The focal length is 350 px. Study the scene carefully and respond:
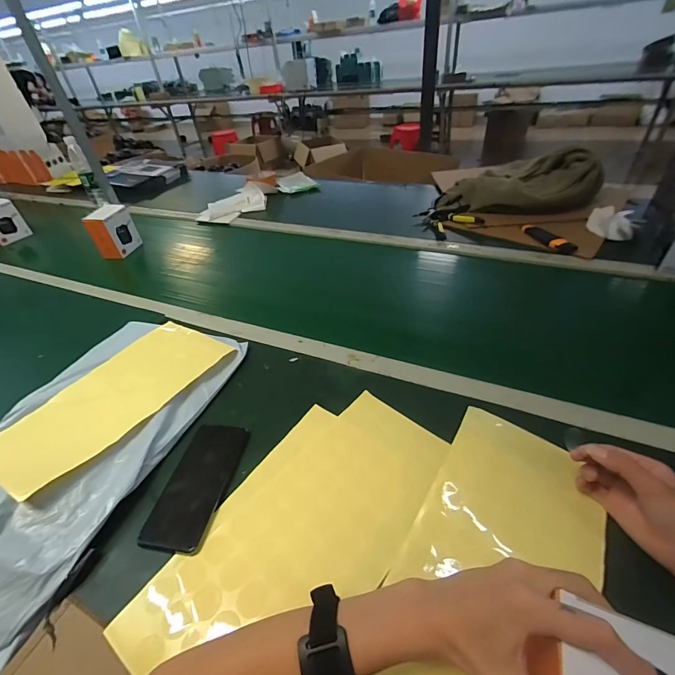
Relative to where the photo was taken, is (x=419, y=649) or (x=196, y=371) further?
(x=196, y=371)

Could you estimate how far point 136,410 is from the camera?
0.478 m

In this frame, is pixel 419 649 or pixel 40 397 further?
pixel 40 397

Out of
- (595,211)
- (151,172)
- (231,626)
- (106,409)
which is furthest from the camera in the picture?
(151,172)

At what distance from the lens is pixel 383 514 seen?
376mm

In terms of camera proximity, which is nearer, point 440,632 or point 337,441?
point 440,632

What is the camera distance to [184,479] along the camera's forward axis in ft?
1.394

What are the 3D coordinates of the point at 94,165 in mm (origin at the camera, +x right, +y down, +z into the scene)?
(-865, -614, 1233)

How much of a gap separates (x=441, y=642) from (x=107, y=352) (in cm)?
61.6

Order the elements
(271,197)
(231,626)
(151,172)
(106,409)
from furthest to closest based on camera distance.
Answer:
(151,172) → (271,197) → (106,409) → (231,626)

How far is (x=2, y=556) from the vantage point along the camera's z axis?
34.7 centimetres

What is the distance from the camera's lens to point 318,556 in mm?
355

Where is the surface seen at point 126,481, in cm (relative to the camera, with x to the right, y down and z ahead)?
(-25.3, 17.4, 41.7)

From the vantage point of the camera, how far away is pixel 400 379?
53.6 cm

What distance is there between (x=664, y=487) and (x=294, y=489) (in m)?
0.368

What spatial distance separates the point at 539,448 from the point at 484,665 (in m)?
0.260

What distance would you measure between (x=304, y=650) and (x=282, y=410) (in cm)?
29.2

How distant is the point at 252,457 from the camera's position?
45.2 cm

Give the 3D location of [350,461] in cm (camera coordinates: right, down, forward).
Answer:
(1.7, 15.4, 42.7)

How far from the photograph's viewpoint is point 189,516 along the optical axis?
1.286 feet

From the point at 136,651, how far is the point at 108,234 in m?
0.946

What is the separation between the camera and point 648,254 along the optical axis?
0.768 meters

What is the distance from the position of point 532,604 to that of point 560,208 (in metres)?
0.955
